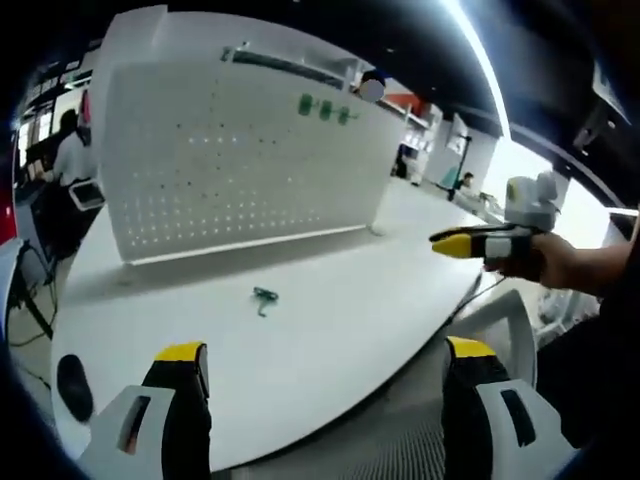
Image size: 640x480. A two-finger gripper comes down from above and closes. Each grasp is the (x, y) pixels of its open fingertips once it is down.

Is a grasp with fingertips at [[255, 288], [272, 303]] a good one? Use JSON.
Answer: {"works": false, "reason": "slips"}

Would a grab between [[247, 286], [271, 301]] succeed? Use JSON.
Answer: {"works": false, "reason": "finger_hits_object"}

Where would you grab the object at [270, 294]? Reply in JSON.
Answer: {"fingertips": [[261, 306], [269, 286]]}

